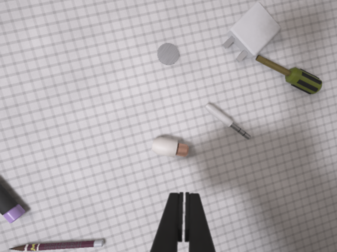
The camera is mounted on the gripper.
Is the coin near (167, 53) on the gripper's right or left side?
left

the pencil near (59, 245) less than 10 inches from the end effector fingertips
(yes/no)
yes

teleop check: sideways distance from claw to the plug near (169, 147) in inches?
0.7 inches to the left

